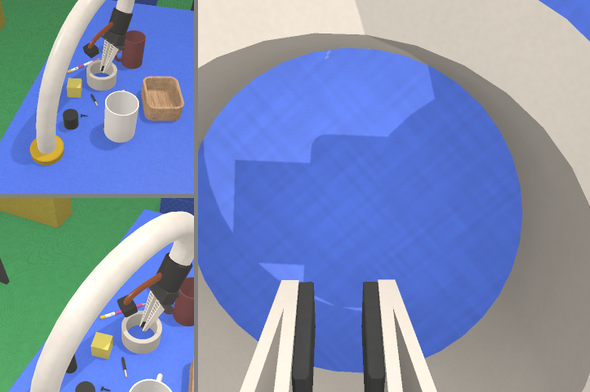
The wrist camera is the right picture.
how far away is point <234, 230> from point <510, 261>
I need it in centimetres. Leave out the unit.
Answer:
6.3
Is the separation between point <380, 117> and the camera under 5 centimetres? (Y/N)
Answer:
N
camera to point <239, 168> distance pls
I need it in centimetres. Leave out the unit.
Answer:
12.3
